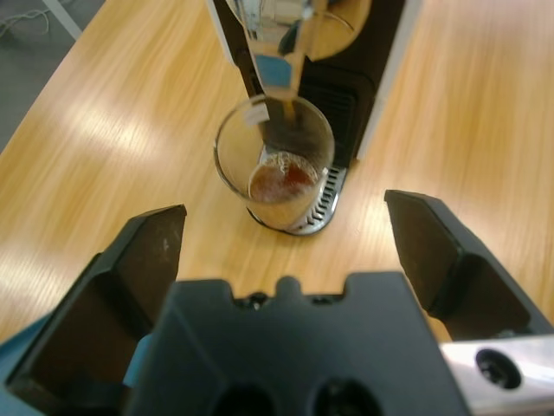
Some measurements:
[request] What's the distance to the surface at (239,264) from the camera position?
1. 245 millimeters
2. 368 millimeters
[reply] 1
[request] What's the distance to the spout located at (277,70) from the camera position?
1. 326 millimeters
2. 67 millimeters
3. 114 millimeters
4. 192 millimeters
[reply] 3
[request] What's the distance to the surface at (90,68) from the camera position?
1. 327 millimeters
2. 69 millimeters
3. 151 millimeters
4. 32 millimeters
[reply] 1
[request] What's the distance to the surface at (503,137) from the camera position?
1. 255 millimeters
2. 381 millimeters
3. 170 millimeters
4. 114 millimeters
[reply] 1
